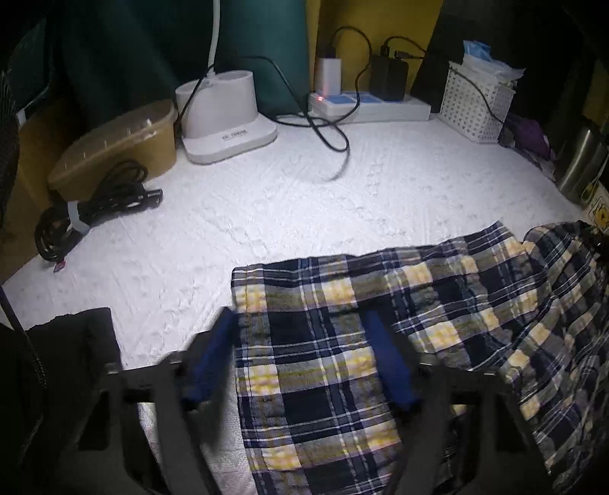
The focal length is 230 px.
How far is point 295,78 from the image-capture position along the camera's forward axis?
233mm

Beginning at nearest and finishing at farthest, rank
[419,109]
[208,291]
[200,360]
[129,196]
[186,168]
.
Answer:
[200,360], [208,291], [129,196], [186,168], [419,109]

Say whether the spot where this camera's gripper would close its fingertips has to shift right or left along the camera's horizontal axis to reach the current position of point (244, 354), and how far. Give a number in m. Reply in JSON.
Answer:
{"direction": "left", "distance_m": 0.030}

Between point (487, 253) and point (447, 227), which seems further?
point (447, 227)

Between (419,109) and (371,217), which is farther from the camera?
(419,109)

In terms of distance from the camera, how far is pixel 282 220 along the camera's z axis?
16.5 centimetres

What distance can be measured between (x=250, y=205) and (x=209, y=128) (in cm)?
12.8

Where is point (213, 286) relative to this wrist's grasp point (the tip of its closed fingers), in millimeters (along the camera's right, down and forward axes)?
(-54, -13, 2)

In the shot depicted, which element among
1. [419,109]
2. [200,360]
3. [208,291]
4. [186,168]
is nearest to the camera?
[200,360]

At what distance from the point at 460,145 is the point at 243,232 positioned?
0.320 meters

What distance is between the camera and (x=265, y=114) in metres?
0.268

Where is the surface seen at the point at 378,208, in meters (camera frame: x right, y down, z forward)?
(0.058, -0.034, 0.175)

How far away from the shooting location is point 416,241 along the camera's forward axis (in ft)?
0.510

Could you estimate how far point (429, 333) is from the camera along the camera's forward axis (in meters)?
0.104

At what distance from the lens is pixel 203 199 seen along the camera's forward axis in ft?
0.583

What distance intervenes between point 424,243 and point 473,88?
0.298 meters

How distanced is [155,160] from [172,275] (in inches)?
5.10

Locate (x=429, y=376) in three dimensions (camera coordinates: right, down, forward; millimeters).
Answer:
(43, 43, 63)

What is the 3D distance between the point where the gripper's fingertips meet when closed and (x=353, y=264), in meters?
0.040

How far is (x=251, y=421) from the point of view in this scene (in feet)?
0.290

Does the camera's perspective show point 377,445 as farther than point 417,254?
No

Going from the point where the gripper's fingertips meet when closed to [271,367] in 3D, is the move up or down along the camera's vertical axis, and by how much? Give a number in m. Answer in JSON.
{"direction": "down", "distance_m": 0.022}

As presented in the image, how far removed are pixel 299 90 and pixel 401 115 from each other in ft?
0.500

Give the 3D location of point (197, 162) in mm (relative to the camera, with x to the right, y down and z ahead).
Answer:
(-108, -91, 208)

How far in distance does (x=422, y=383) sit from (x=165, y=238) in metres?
0.177

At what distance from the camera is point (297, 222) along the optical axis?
16.4 cm

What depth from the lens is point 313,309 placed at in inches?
4.78
